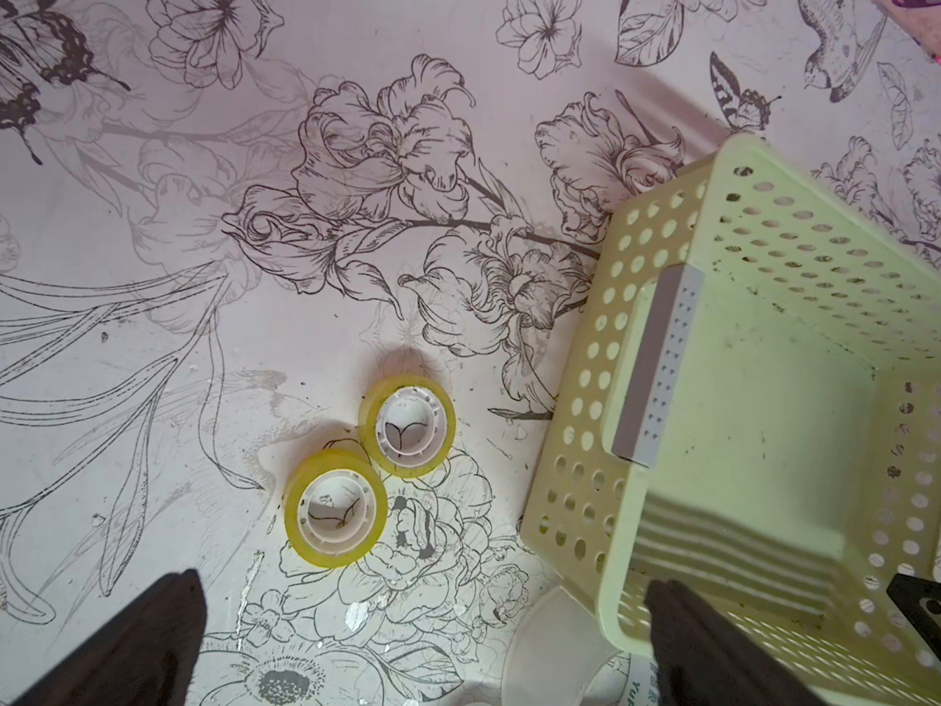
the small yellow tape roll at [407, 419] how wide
0.047m
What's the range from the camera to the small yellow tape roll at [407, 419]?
0.242m
